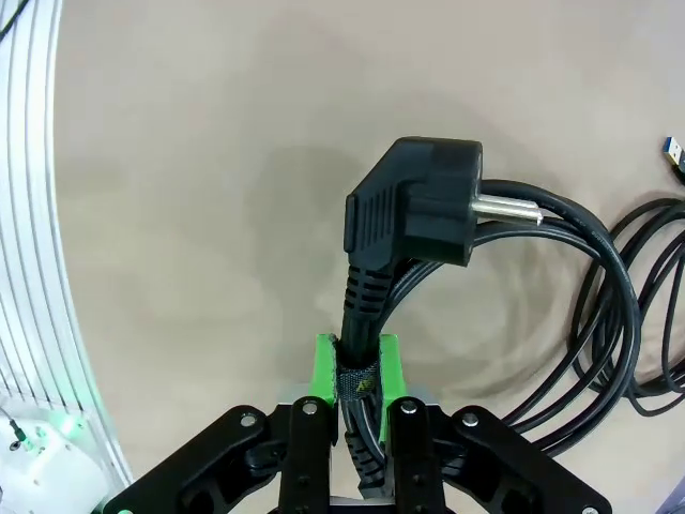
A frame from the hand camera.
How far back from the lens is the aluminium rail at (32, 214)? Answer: 303 millimeters
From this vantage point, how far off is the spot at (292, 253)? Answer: 172 millimeters
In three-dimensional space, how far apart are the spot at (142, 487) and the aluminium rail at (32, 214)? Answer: 375 millimeters
